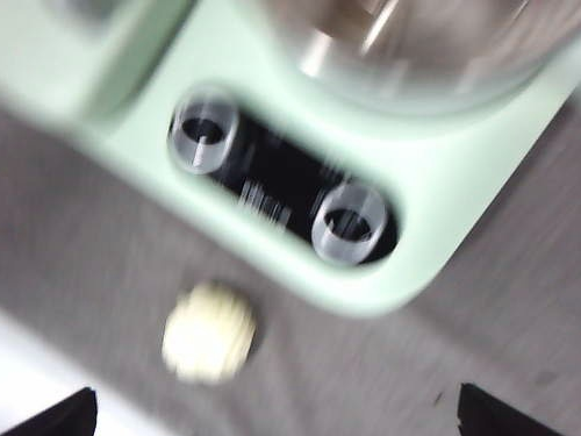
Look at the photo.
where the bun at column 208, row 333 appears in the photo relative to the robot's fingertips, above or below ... Above.
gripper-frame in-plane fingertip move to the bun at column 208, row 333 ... 4.2cm left, 7.3cm down.
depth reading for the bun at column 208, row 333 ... 31.5cm.
